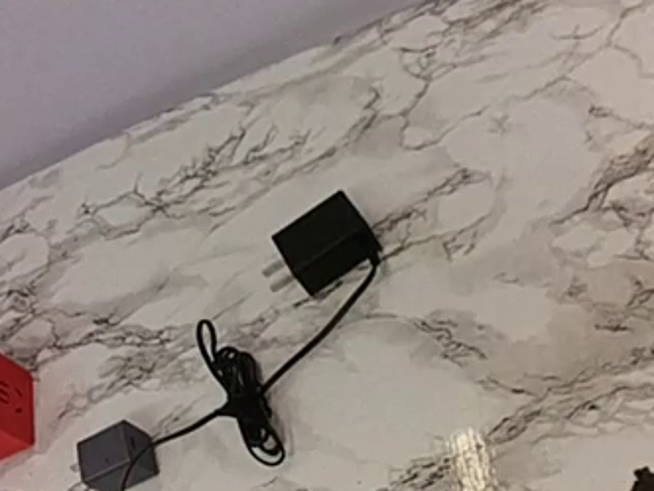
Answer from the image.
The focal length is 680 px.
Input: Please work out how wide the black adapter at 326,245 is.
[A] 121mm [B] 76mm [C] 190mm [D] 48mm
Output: D
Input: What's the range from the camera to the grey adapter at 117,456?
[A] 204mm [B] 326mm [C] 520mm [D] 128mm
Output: B
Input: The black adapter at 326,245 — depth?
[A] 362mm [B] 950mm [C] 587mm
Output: A
